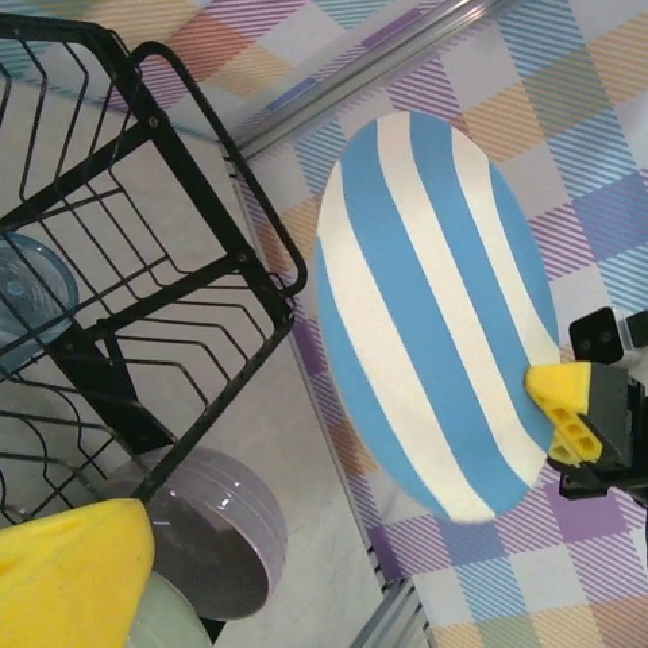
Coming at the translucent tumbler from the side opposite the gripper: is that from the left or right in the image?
left

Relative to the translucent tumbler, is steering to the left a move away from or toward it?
toward

